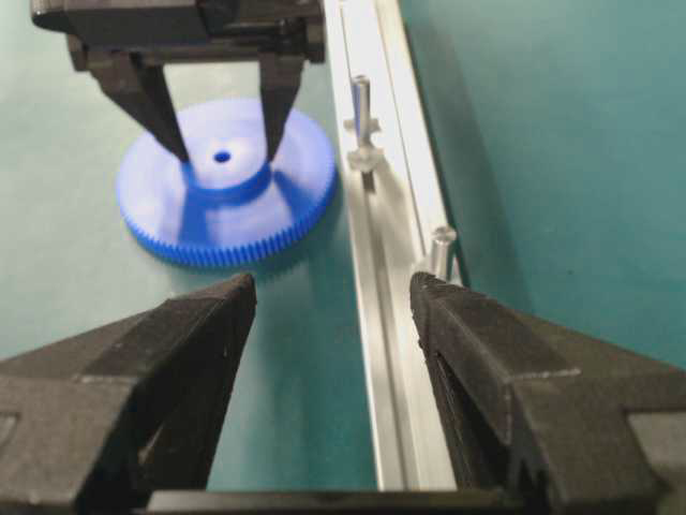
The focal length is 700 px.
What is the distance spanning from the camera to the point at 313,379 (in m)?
0.383

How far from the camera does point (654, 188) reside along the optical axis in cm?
45.8

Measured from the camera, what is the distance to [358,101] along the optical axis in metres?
0.436

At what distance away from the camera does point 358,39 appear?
54.6cm

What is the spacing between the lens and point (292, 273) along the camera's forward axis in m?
0.429

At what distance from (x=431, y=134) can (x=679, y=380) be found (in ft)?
1.406

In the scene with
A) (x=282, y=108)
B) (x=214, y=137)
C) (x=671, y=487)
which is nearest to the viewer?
(x=671, y=487)

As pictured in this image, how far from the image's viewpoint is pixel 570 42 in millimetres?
560

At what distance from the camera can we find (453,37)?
57.4 centimetres

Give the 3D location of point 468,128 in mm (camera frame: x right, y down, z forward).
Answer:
(94, -101, 503)

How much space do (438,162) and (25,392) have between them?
0.423 meters

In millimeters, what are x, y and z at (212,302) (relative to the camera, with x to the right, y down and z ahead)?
(-23, 6, 126)

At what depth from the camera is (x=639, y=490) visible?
3.08 inches

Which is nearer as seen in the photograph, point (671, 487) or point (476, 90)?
point (671, 487)

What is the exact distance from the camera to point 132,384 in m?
0.086

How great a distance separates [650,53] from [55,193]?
1.514 feet

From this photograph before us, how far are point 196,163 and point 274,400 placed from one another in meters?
0.170

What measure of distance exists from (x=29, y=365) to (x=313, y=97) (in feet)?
1.530

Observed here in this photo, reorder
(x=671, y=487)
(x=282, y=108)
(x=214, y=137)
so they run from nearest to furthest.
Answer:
(x=671, y=487) → (x=282, y=108) → (x=214, y=137)

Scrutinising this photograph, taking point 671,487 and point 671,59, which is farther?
point 671,59

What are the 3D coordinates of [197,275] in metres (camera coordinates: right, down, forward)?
(-0.088, 0.005, 0.433)

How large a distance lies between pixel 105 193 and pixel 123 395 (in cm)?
42.7
